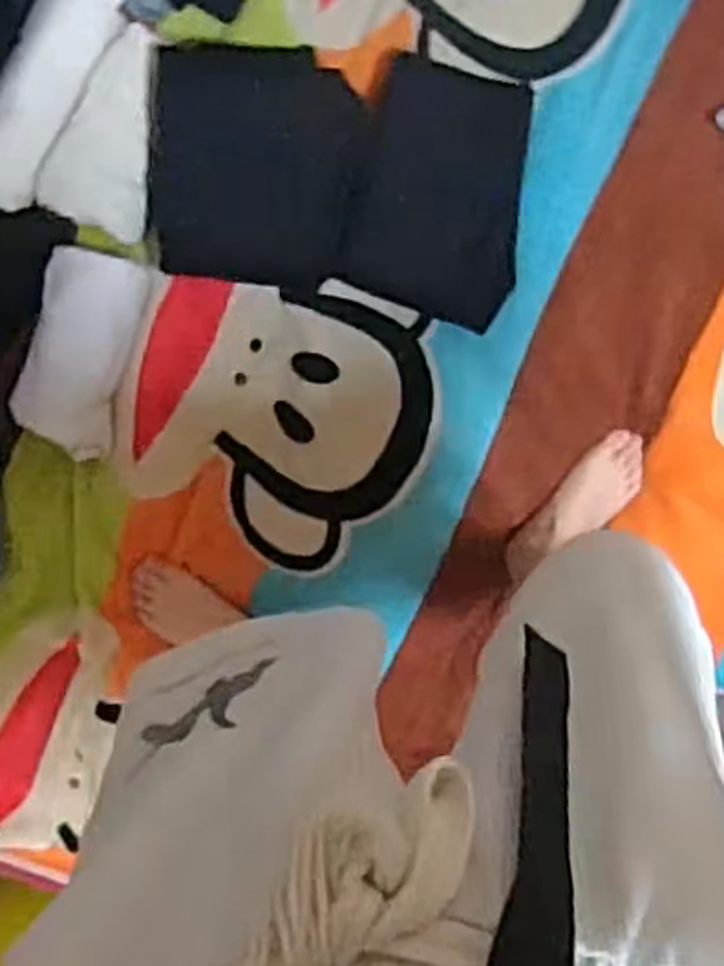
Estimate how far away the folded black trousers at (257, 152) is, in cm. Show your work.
Endpoints: (257, 47), (257, 284)
Real size ≈ 27.4 cm
Size in the image = 284 − 47 = 237 px
Focal length ≈ 1080 px
Depth = focal length × real size / size in the image = 1080 × 27.4 / 237 = 124.9 cm
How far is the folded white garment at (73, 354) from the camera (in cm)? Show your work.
Endpoints: (108, 253), (56, 447)
Real size ≈ 23.8 cm
Size in the image = √((108 − 56)² + (447 − 253)²) = 201 px
Depth = focal length × real size / size in the image = 1080 × 23.8 / 201 = 127.9 cm
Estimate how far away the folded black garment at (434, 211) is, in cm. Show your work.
Endpoints: (472, 75), (416, 311)
Real size ≈ 28.7 cm
Size in the image = √((472 − 416)² + (311 − 75)²) = 243 px
Depth = focal length × real size / size in the image = 1080 × 28.7 / 243 = 127.6 cm
